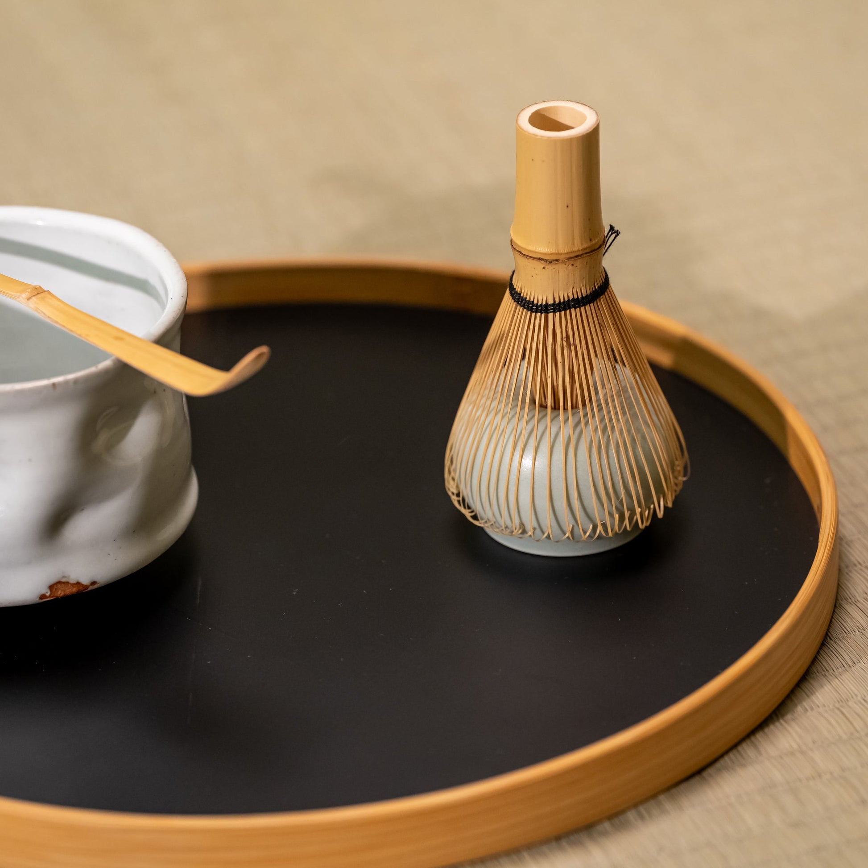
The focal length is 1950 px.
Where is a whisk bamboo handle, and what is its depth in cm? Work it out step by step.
Position in the image: (558, 179)
Edges: (556, 256), (558, 100)
Span in pixels = √((558 - 556)² + (256 - 100)²) = 156 px
Actual span ≈ 3.8 cm
Distance from the camera = focal length × actual span / span in pixels = 1950 × 3.8 / 156 = 47.5 cm
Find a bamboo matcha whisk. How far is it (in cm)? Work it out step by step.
Position in the image: (563, 370)
Edges: (556, 100), (567, 551)
Span in pixels = √((567 - 556)² + (551 - 100)²) = 451 px
Actual span ≈ 11.6 cm
Distance from the camera = focal length × actual span / span in pixels = 1950 × 11.6 / 451 = 50.2 cm
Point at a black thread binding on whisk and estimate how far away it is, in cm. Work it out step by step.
Position in the image: (567, 301)
Edges: (526, 310), (620, 233)
Span in pixels = √((620 - 526)² + (310 - 233)²) = 122 px
Actual span ≈ 3.1 cm
Distance from the camera = focal length × actual span / span in pixels = 1950 × 3.1 / 122 = 49.5 cm
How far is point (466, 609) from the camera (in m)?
0.510
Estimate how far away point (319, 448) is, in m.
0.572
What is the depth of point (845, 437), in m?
0.621
